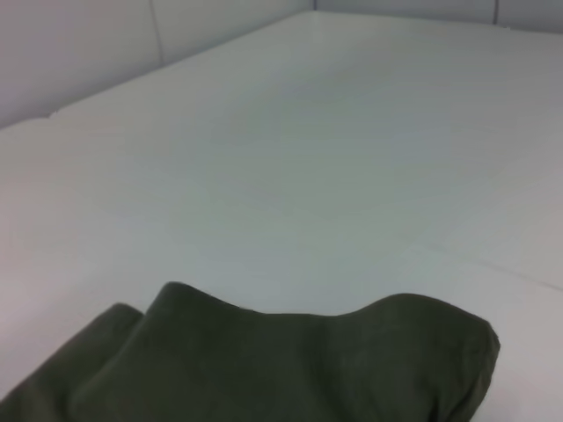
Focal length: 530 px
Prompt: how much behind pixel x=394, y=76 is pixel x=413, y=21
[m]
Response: About 0.209m

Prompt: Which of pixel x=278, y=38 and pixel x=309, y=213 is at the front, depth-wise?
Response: Pixel x=309, y=213

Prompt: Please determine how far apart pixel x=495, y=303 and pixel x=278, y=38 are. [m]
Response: About 0.718m

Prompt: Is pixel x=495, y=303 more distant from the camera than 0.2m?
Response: Yes

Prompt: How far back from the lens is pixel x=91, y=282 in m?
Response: About 0.410m

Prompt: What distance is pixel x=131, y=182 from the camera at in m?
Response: About 0.546m

